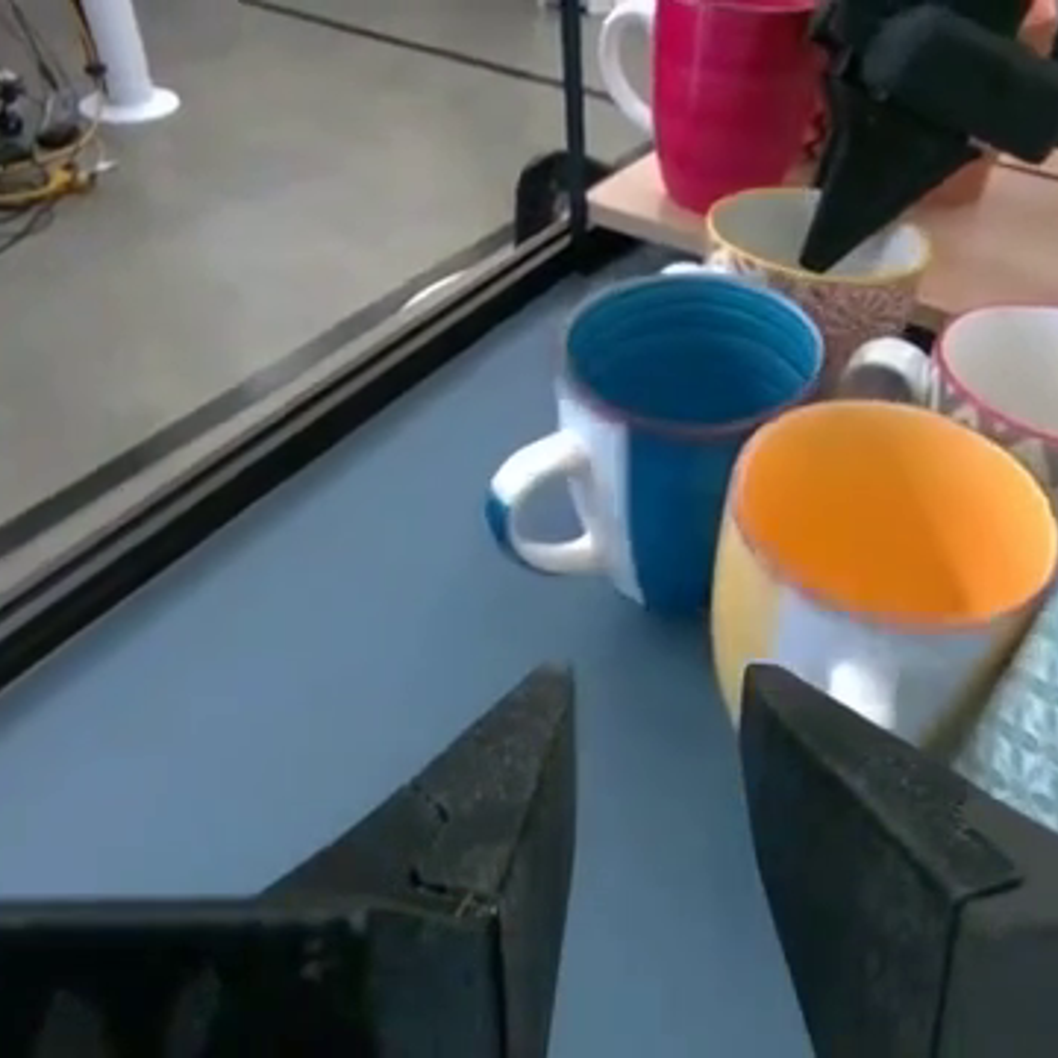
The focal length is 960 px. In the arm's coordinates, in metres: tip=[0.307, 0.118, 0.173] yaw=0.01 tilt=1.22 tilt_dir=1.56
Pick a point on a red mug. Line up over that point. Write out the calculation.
Red mug: at (739, 86)
Going straight down, the gripper lands: below the image
Gap right in the image ≈ 0.070 m
Gap up in the image ≈ 0.420 m
Image right, in the arm's axes = (cos(yaw), sin(yaw)) = (cos(0.01), sin(0.01)) = (1.000, 0.010)
Image up, in the arm's axes = (-sin(yaw), cos(yaw)) = (-0.010, 1.000)
Move = gap right × image right + gap up × image up = 0.070 × (1.000, 0.010) + 0.420 × (-0.010, 1.000) = (0.066, 0.421) m
Goal = tip + move = (0.307, 0.118) + (0.066, 0.421) = (0.373, 0.539) m
Distance to move = √(0.066² + 0.421²) = 0.426 m
Lined up before the move (within 0.02 m)? 0.426 ≥ 0.02, so no
